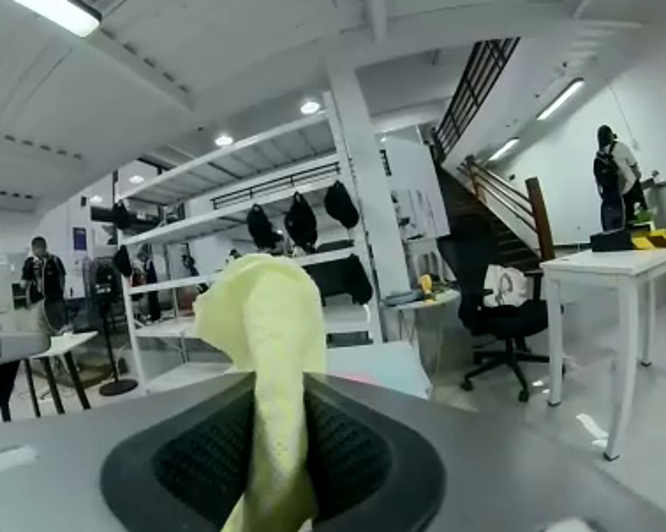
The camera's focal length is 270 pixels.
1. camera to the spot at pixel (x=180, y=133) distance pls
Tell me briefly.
About 2.28 m.
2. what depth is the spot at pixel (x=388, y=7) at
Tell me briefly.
Roughly 1.63 m from the viewpoint.
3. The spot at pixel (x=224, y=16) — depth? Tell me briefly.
Around 1.38 m.
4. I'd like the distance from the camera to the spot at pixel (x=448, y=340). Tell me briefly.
I'd estimate 2.56 m.
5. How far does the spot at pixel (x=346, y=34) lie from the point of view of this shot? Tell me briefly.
The depth is 1.84 m.
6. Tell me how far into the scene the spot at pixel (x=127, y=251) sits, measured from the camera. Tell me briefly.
Looks like 1.77 m.
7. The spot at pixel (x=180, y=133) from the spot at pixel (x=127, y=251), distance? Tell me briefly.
I get 1.41 m.
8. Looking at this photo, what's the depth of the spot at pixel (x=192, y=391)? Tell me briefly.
The depth is 0.08 m.
